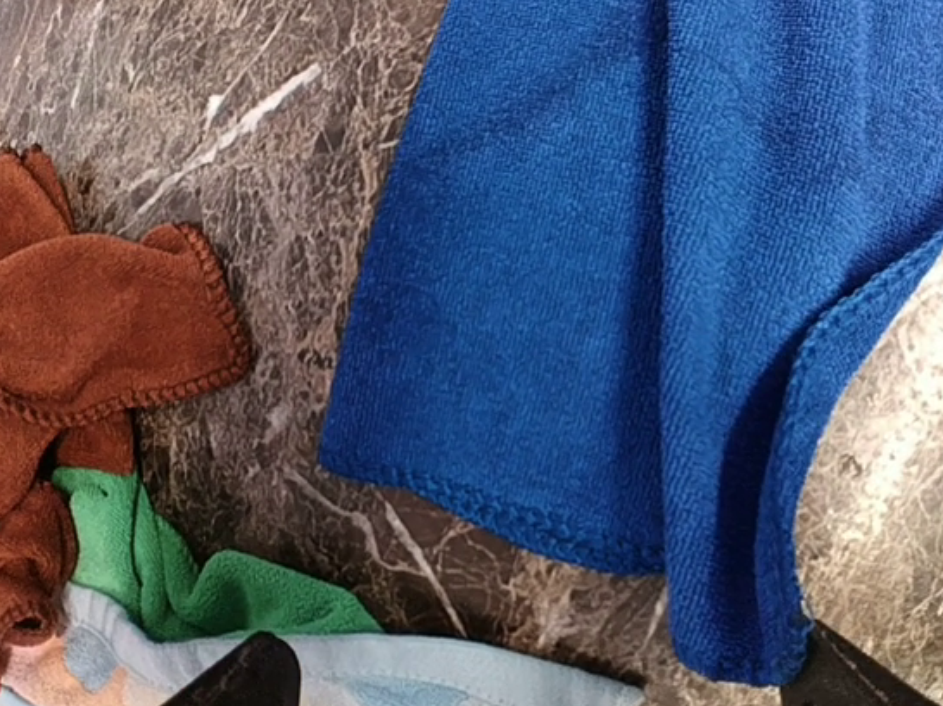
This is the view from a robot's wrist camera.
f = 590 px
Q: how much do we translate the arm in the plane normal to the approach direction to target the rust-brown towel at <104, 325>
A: 134 mm to the left, then 33 mm up
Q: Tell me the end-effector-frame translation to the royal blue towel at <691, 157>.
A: 31 mm to the right, then 78 mm up, then 56 mm forward
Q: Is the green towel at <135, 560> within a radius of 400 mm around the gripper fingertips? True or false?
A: true
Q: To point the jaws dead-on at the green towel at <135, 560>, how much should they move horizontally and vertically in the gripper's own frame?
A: 133 mm to the left, then 41 mm down
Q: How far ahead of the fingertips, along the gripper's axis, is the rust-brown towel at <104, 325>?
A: 80 mm
